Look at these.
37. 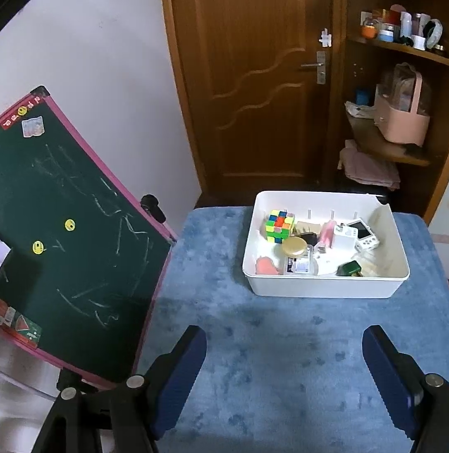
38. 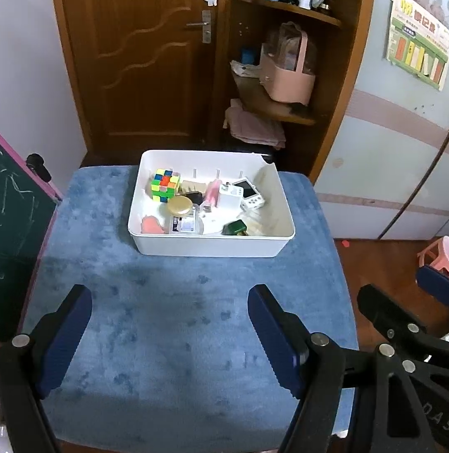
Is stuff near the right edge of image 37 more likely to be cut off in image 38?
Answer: no
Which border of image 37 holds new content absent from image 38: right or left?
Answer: left
